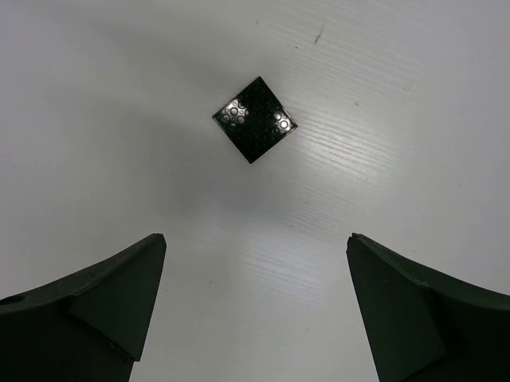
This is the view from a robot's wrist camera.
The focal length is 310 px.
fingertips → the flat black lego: 124 mm
